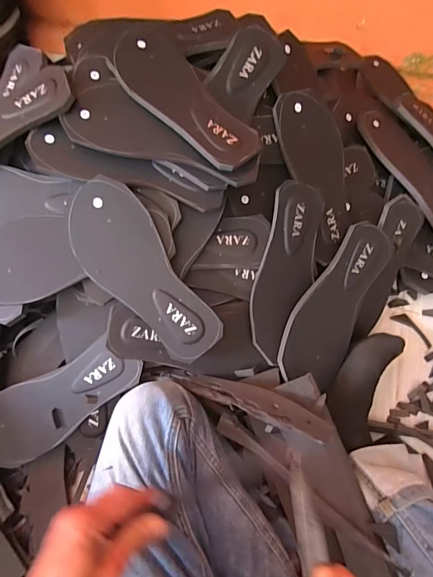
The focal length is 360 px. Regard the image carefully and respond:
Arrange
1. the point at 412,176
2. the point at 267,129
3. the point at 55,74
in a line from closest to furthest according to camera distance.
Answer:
the point at 55,74 → the point at 267,129 → the point at 412,176

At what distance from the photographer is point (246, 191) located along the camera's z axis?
1.759 ft

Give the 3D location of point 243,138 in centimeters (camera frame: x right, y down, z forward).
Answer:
(3.4, -18.8, 45.8)

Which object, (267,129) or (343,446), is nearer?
(343,446)

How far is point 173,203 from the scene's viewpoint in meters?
0.475

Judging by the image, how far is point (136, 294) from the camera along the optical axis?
1.506 feet

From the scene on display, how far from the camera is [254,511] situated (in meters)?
0.425

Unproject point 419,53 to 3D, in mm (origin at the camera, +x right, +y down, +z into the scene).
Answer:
(423, -488, 758)

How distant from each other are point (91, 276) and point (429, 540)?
0.485m

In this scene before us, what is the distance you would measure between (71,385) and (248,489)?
0.268 m

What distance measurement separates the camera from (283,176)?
0.543m

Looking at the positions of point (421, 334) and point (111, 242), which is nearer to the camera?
point (111, 242)

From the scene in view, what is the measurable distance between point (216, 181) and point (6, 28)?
734 millimetres

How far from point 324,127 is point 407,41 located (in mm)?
408

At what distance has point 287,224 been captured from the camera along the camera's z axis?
19.84 inches

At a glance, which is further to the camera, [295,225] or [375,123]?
[375,123]

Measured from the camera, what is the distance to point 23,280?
448 millimetres

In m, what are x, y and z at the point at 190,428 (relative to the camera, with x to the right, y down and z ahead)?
(-0.031, 0.165, 0.430)

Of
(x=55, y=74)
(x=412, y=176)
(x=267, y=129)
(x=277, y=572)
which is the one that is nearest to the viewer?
(x=277, y=572)

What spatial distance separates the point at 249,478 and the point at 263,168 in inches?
16.75

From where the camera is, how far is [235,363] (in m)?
0.501

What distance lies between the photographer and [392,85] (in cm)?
74.6

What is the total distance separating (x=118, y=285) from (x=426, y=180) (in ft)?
1.750
